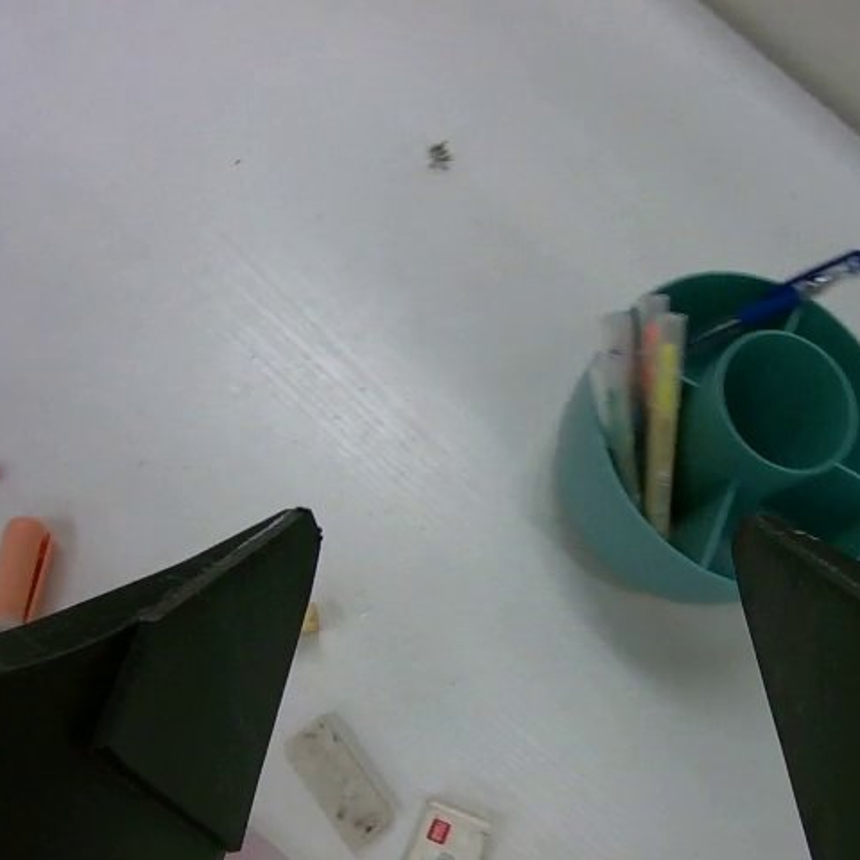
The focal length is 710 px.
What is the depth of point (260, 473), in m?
0.34
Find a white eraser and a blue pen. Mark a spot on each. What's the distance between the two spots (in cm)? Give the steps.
White eraser: at (325, 756), depth: about 30.5 cm
Blue pen: at (803, 287), depth: about 32.1 cm
Gap across the image: about 29.8 cm
Depth gap = 32.1 - 30.5 = 1.6 cm
Distance = sqrt(gap across the image^2 + depth gap^2) = sqrt(29.8^2 + 1.6^2) = 29.8 cm
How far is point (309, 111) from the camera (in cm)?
42.1
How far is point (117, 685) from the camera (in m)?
0.08
